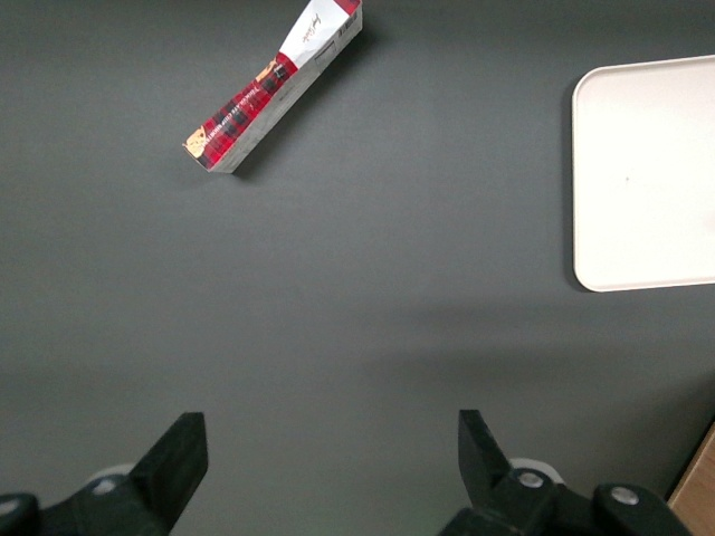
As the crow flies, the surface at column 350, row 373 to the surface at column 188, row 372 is 22.0cm.
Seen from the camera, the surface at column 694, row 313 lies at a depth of 54.4cm.
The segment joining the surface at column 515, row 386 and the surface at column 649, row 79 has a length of 40.3cm.
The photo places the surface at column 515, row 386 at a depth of 56.9cm.
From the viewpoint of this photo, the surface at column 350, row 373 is 57.6cm away.
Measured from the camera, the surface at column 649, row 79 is 50.0cm away.
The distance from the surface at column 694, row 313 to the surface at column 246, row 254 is 57.3cm.
